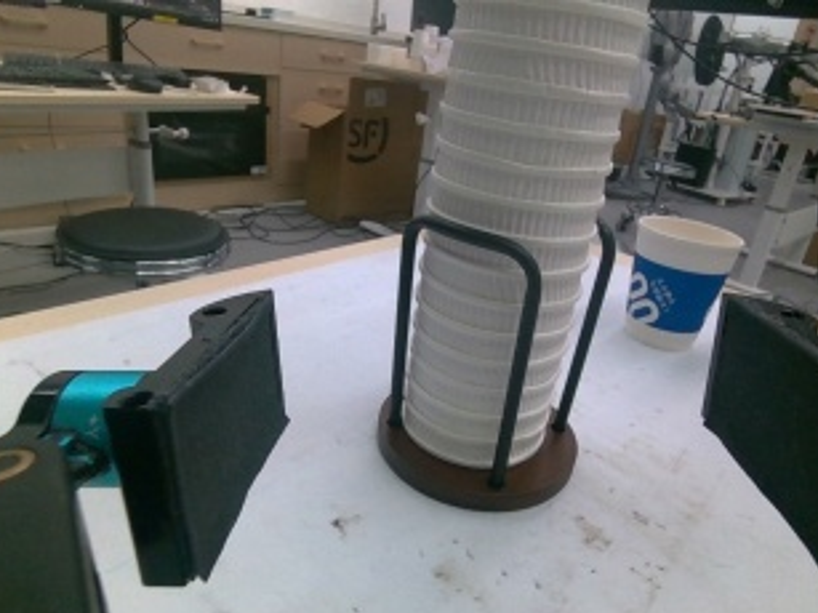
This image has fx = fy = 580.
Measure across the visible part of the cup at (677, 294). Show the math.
Actual span ≈ 10.6 cm
Edges: (667, 347), (692, 221)
Apparent span = √((692 - 667)² + (347 - 221)²) = 128 px
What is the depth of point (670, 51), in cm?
404.2
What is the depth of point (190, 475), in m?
0.073
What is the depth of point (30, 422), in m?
0.077
